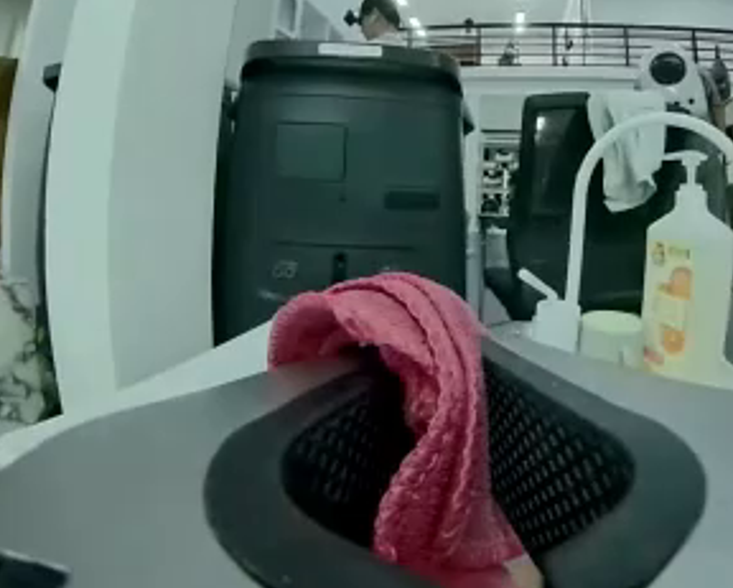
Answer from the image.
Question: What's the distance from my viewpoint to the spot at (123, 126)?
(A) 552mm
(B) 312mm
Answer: A

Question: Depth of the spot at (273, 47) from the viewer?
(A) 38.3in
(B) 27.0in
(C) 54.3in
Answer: B

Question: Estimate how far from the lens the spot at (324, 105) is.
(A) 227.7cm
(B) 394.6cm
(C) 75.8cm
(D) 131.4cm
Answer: C

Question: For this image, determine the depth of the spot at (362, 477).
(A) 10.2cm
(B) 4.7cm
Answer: A

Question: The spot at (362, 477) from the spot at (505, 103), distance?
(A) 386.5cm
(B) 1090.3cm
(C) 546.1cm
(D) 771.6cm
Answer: C

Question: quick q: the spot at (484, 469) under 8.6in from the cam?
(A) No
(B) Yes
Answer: B

